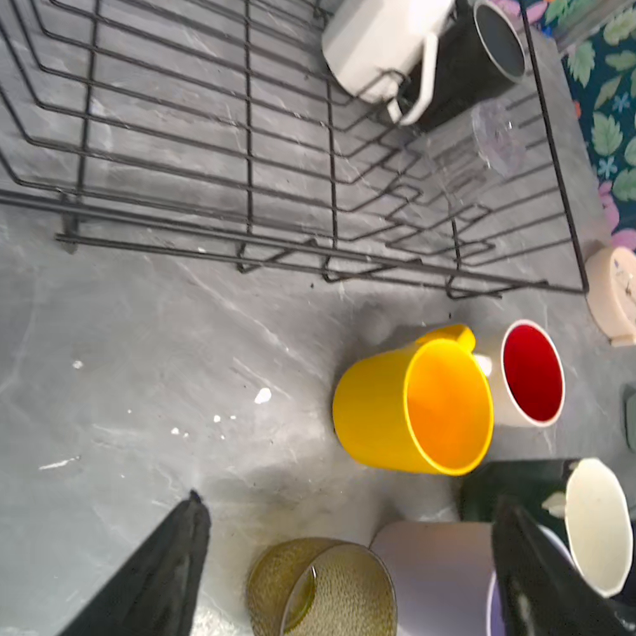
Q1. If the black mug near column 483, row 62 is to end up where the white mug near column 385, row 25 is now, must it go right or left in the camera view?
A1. left

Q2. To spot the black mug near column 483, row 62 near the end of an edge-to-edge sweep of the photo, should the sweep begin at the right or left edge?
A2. left

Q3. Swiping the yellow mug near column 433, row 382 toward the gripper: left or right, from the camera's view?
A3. left

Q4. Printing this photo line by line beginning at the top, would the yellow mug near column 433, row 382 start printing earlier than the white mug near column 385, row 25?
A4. no

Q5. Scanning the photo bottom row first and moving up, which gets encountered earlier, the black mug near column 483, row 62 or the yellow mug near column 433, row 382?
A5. the yellow mug

